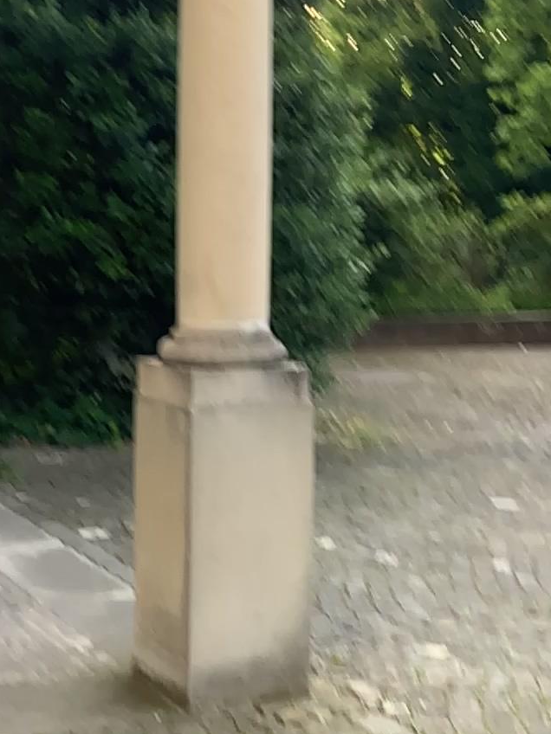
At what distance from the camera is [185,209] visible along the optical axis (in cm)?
408

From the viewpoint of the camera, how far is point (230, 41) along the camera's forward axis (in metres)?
4.03

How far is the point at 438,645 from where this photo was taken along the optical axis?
4.36 meters

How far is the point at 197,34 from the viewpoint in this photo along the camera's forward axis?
3.98m

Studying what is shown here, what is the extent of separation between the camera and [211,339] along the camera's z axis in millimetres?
4127

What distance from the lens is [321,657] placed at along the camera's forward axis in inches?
167

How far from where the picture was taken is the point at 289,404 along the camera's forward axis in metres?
4.34

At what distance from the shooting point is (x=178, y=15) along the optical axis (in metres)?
3.99

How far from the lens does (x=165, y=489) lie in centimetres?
409
